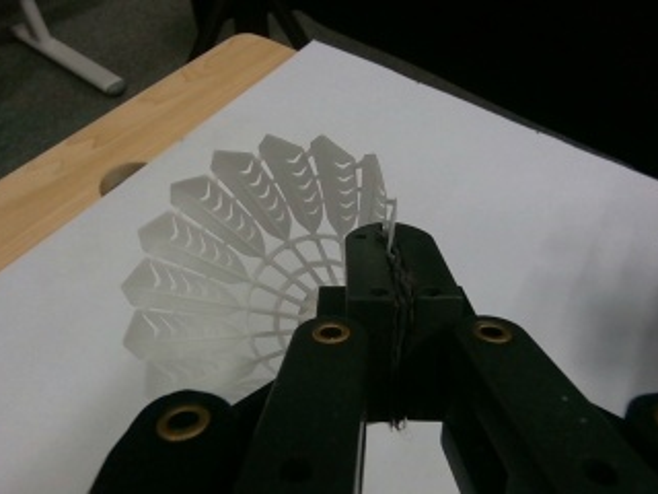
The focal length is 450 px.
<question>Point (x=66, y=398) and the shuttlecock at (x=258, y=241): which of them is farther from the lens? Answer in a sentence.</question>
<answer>Of point (x=66, y=398) and the shuttlecock at (x=258, y=241), the one sitting further away is point (x=66, y=398).</answer>
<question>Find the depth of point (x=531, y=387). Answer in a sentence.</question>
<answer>The estimated depth of point (x=531, y=387) from the camera is 5.9 centimeters.</answer>
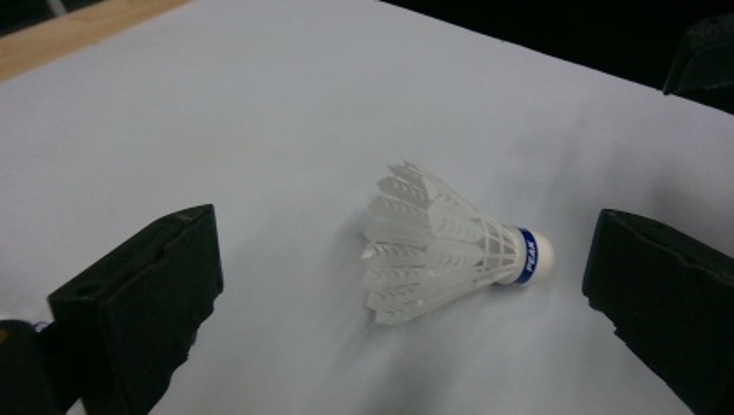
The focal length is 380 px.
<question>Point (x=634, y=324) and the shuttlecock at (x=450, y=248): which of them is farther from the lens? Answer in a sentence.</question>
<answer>Of point (x=634, y=324) and the shuttlecock at (x=450, y=248), the one sitting further away is the shuttlecock at (x=450, y=248).</answer>
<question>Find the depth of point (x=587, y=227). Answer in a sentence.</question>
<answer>The estimated depth of point (x=587, y=227) from the camera is 20.1 centimeters.</answer>
